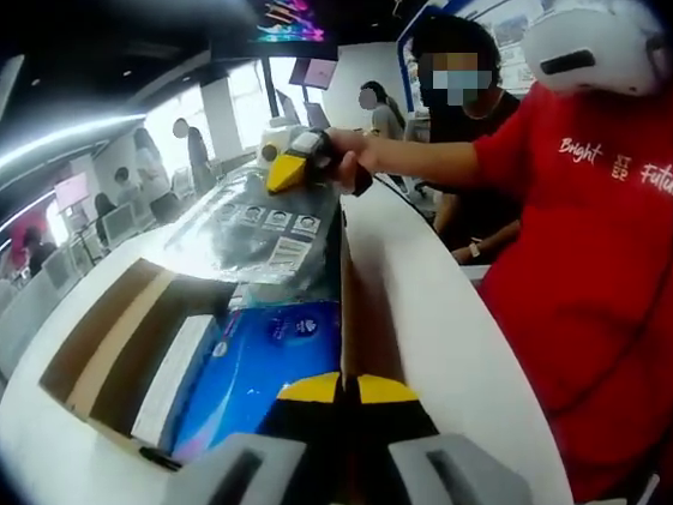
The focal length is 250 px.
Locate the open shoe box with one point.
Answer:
[103,350]

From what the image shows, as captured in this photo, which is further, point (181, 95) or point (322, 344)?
point (181, 95)

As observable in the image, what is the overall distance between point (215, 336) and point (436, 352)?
0.176m

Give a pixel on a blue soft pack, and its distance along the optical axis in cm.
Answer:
(256, 362), 13.4 cm

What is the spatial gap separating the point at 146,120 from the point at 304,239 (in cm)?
553.1

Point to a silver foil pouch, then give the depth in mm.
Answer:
(258, 232), 165 mm

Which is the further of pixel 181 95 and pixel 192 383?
pixel 181 95

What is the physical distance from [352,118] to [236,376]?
4.484 metres

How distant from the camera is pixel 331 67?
1551mm

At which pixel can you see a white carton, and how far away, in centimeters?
(174,376), 12.7 centimeters

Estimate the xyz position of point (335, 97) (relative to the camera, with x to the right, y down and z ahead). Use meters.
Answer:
(-0.031, -2.636, 3.729)

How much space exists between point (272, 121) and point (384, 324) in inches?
11.30

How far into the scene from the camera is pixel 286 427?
6.6 centimetres

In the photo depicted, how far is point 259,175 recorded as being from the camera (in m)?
0.229

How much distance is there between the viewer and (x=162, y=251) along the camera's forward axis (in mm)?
142

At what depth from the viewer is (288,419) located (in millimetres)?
72

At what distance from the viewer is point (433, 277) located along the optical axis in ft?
0.896

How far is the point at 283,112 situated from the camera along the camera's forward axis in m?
0.856

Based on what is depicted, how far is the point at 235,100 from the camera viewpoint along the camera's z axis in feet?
12.251

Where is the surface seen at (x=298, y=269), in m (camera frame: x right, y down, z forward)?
(-0.022, 0.010, 0.146)
